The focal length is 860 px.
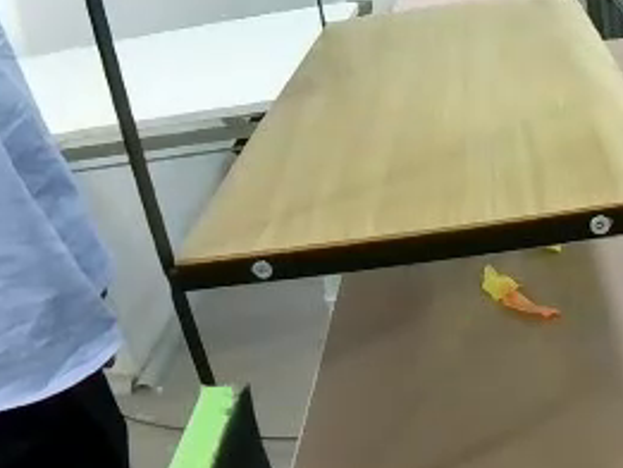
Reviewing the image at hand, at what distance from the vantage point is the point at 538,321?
529 mm

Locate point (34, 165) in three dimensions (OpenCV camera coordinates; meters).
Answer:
(-0.204, -0.047, 0.610)

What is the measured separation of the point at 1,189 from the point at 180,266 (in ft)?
0.792

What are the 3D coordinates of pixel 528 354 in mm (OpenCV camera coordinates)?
(128, 73, 499)

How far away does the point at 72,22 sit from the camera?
6.820 feet

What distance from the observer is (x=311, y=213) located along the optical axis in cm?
34.9

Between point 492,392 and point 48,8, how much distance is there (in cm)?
178.2

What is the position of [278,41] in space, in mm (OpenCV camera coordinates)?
(-61, -322, 1426)

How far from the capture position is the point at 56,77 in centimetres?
158.3

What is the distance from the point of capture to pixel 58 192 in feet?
2.050

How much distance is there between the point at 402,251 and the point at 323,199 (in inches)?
2.16

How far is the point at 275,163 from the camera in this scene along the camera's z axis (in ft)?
1.329

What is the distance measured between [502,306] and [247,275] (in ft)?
0.877

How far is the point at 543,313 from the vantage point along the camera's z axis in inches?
20.84

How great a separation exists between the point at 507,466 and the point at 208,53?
115.2 cm

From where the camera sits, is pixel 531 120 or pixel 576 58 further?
pixel 576 58

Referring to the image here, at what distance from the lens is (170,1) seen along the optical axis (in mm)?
2741

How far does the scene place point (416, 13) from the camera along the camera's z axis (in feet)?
2.085

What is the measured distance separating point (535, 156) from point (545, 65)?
0.424ft
